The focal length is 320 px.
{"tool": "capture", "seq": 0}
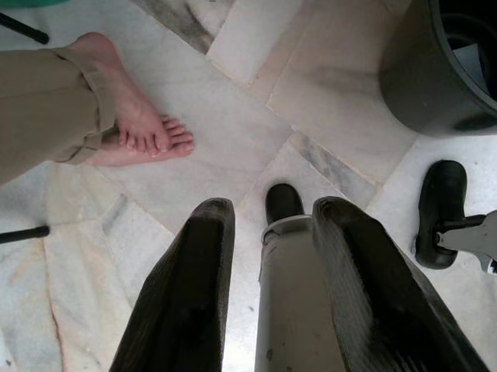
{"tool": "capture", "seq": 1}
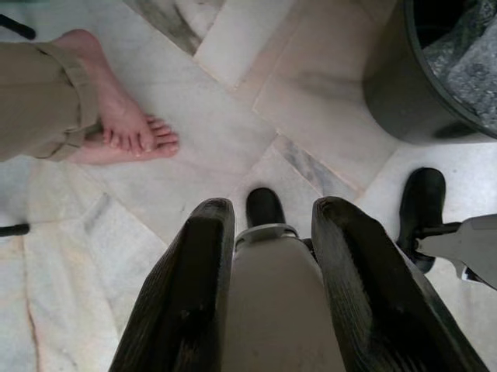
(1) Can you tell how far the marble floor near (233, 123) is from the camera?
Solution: About 0.645 m
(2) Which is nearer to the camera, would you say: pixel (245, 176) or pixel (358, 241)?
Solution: Pixel (358, 241)
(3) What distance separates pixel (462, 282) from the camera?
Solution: About 0.609 m
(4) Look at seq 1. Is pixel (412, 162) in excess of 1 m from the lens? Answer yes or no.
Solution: No
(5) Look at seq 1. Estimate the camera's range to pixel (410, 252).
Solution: About 0.590 m
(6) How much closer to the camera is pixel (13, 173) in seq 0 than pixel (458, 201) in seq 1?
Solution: 0.295 m
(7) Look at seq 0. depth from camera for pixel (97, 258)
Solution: About 0.707 m
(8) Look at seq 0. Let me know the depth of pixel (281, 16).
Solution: About 0.629 m
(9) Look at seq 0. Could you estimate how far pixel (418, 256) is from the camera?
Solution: About 0.595 m
